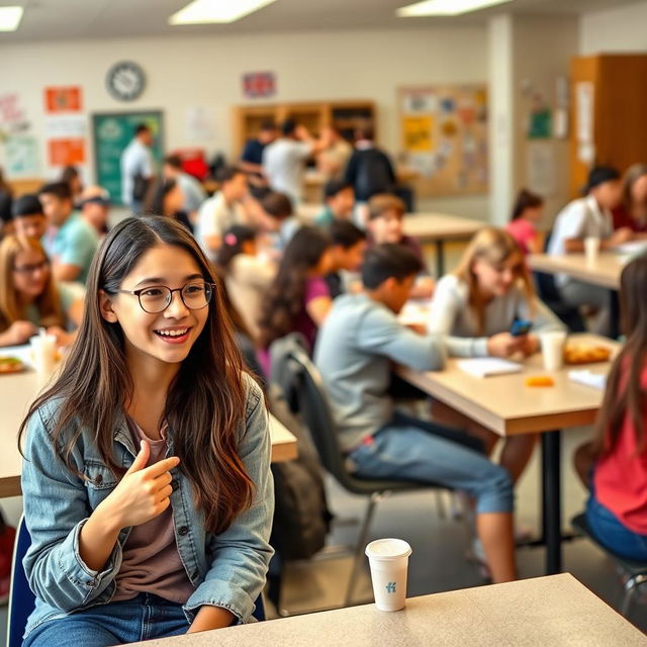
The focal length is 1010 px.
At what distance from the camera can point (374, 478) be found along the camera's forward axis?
9.30 ft

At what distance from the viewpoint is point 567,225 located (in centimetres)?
516

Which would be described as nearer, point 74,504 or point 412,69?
point 74,504

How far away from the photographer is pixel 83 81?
31.2ft

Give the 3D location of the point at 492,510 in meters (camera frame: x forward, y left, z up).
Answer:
(2.72, -0.45, -0.50)

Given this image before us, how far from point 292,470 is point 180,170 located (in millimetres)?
5727

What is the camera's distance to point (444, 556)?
3.22m

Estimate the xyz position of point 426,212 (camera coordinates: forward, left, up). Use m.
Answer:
(10.99, -1.11, 1.20)

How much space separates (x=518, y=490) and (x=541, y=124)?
6044 millimetres

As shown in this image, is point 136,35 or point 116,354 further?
point 136,35

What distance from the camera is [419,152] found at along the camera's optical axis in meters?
10.8

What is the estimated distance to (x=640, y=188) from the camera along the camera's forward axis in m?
5.42

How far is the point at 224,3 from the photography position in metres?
3.01

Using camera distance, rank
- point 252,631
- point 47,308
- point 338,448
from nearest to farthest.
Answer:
1. point 252,631
2. point 338,448
3. point 47,308

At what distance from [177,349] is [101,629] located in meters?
0.43

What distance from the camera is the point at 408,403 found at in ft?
13.6

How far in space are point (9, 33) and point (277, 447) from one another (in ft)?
5.12

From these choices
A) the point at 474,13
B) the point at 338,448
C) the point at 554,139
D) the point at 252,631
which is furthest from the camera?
the point at 554,139

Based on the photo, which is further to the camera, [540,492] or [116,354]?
[540,492]

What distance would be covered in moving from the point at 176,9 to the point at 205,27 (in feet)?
2.93

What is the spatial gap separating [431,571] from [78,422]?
182 centimetres

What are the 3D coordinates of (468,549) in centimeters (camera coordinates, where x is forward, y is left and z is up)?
(323, -46, -72)

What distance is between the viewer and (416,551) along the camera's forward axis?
3254mm
